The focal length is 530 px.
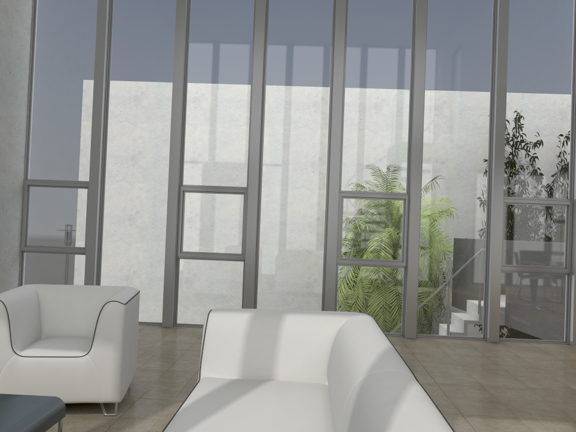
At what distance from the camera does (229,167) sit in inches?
243

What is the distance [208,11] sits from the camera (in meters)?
6.22

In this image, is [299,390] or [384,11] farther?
[384,11]

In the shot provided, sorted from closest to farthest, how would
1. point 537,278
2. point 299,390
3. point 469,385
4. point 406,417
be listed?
point 406,417 → point 299,390 → point 469,385 → point 537,278

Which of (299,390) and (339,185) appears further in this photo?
(339,185)

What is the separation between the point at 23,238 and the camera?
6214mm

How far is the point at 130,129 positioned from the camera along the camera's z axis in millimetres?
6230

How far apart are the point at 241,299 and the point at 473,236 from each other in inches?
108

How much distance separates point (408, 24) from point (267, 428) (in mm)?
5246

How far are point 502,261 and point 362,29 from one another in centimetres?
310

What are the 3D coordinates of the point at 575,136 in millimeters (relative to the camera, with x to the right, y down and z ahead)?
(3229, -897, 5980)

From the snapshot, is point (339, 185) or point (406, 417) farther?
point (339, 185)

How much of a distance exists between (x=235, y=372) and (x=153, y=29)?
473cm

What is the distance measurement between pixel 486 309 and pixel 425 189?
1.51m

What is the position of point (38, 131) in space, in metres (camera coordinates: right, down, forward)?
(-2.92, -0.99, 6.27)

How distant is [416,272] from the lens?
5.94 meters

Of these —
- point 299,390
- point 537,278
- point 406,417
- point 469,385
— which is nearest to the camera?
point 406,417

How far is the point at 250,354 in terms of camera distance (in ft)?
9.36

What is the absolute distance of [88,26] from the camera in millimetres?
6278

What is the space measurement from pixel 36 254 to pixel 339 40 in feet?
14.1

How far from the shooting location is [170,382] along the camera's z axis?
3.95 meters

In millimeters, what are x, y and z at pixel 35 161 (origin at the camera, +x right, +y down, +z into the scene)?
(-2950, -637, 6268)

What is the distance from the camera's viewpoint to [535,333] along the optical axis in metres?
5.98
